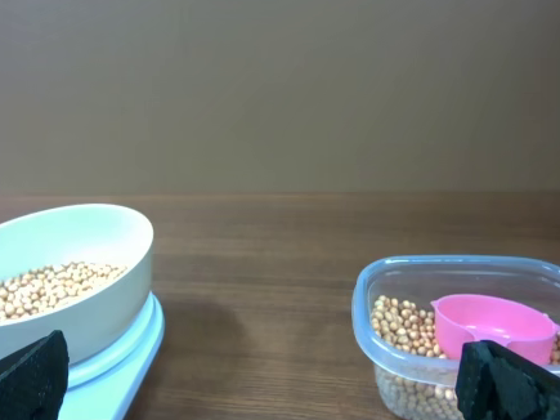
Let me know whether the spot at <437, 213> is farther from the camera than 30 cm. Yes.
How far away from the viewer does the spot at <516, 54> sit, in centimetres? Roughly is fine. 52 cm.
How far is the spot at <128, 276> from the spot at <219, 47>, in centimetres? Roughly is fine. 38 cm.
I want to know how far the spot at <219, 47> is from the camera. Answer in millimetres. 558 mm.
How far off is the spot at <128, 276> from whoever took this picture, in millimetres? 284 mm.
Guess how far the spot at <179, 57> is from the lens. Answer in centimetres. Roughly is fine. 57 cm.
